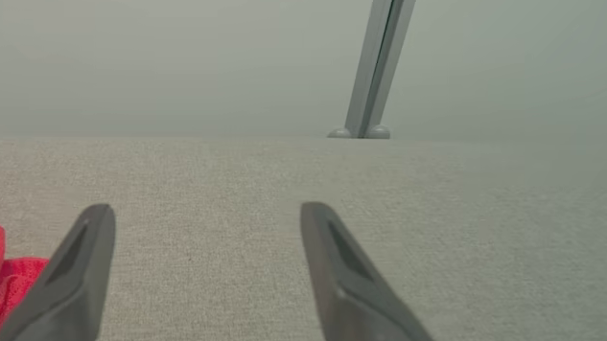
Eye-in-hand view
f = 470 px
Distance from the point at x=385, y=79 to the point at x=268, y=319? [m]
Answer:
0.62 m
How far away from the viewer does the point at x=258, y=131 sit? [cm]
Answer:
78 cm
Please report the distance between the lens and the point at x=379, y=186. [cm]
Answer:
41 cm
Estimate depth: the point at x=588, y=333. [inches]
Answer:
11 in
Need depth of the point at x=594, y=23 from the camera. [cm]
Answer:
84 cm
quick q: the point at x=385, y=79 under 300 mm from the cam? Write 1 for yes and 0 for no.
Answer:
0
